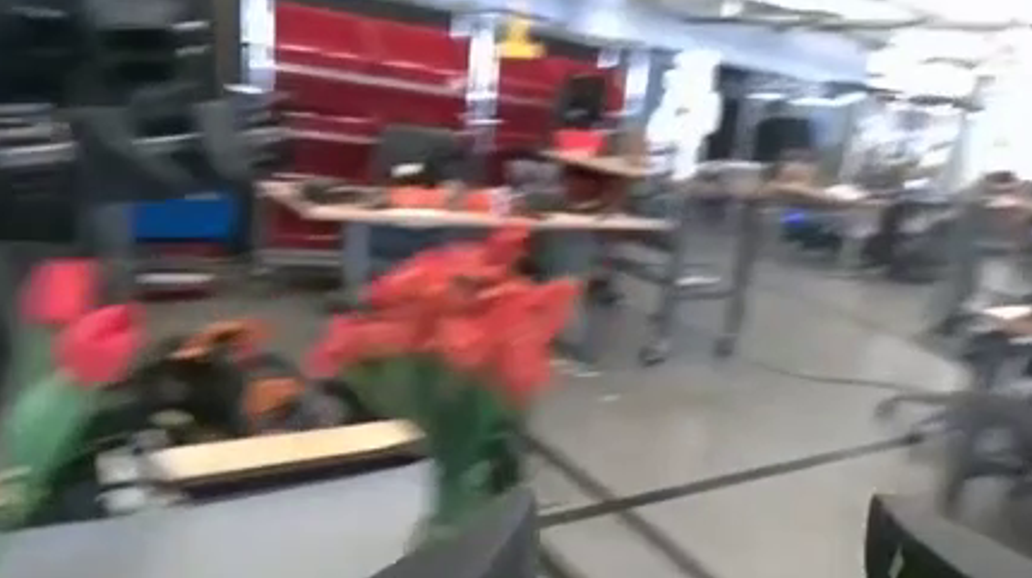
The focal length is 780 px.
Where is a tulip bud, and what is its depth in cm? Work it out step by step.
Pixel: (75, 332)
Edge pixels: (57, 354), (144, 337)
Apparent size = sqrt((144 - 57)**2 + (354 - 337)**2) = 89 px
Real size ~ 4.3 cm
Distance = focal length * real size / apparent size = 780 * 4.3 / 89 = 37.7 cm
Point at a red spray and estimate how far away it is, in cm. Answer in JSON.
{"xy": [447, 322], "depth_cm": 55.1}
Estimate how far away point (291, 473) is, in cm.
84.0
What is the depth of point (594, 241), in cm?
387.7
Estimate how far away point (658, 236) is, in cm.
391.0
